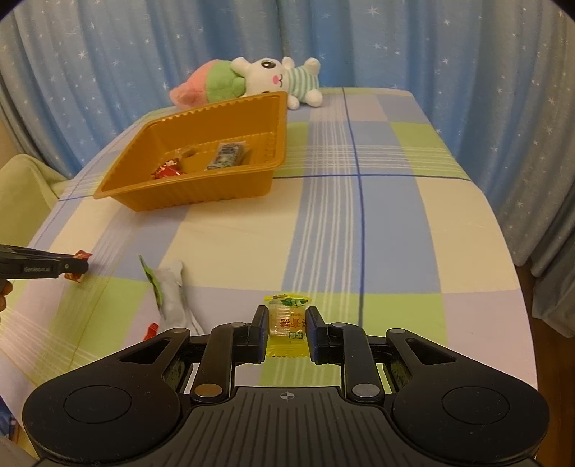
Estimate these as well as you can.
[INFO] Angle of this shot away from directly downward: 43 degrees
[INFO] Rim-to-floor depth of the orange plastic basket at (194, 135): 66 mm
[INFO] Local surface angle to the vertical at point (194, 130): 11 degrees
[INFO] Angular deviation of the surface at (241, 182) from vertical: 20 degrees
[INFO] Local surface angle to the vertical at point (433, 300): 90 degrees
